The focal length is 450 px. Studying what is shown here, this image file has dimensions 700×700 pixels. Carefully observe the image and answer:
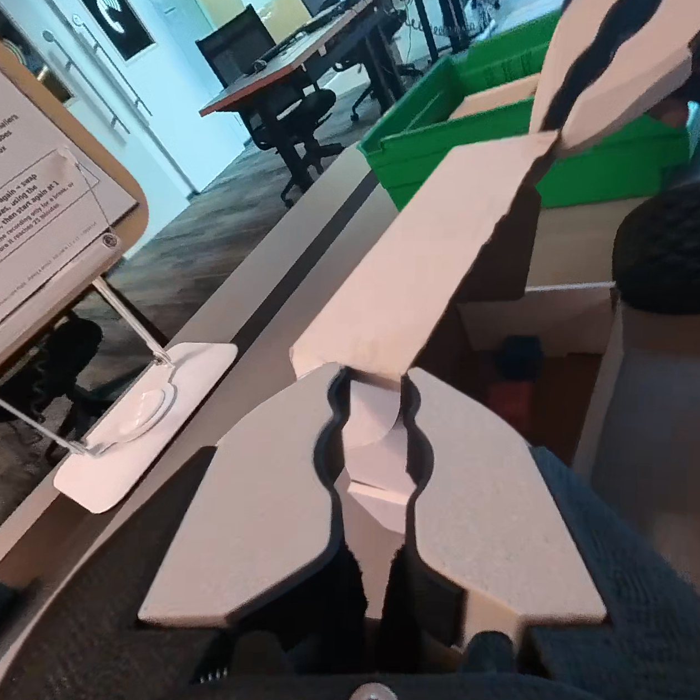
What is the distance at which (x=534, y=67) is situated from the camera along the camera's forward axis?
539 millimetres

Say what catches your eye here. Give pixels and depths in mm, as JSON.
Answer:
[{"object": "dark blue cube", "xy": [519, 351], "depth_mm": 281}, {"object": "white stand", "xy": [191, 381], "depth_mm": 531}, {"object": "green bin", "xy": [421, 143], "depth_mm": 449}]

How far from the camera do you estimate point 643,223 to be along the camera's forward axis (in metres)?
0.323

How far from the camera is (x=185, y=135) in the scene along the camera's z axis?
201.69 inches

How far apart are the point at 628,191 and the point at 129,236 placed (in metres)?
0.467

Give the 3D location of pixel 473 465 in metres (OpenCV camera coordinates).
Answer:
(0.025, 0.024, 0.085)

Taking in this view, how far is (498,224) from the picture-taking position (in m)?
0.179

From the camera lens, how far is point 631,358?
26.7cm

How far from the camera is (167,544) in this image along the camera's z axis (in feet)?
0.235

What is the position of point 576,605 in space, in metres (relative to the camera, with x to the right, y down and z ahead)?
(0.033, 0.037, 0.058)

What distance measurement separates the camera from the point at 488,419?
0.325 feet

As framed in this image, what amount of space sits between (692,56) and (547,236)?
8.93 inches

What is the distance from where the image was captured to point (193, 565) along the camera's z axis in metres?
0.068
